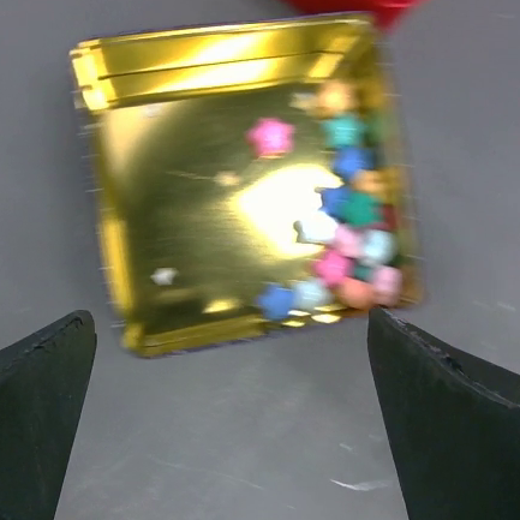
Distance from the claw tips to the gold tin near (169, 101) is estimated at 19 centimetres.
